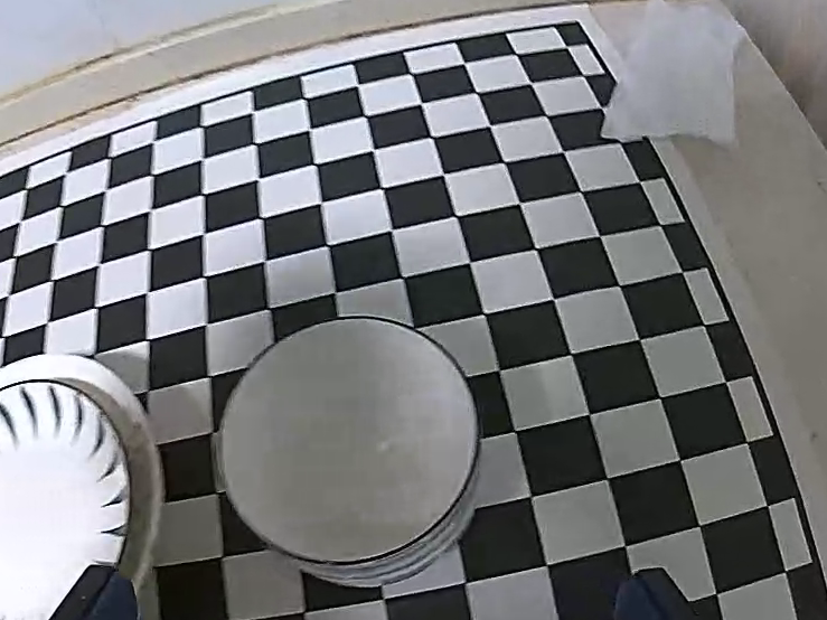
Is the plain white bowl located at (x=350, y=423) more than 1.8 in in width? Yes or no? Answer: yes
How far into the scene is the plain white bowl located at (x=350, y=423), counting from the camera, in inches? Use a full sentence. Answer: Seen from the camera, the plain white bowl located at (x=350, y=423) lies at a depth of 11 in.
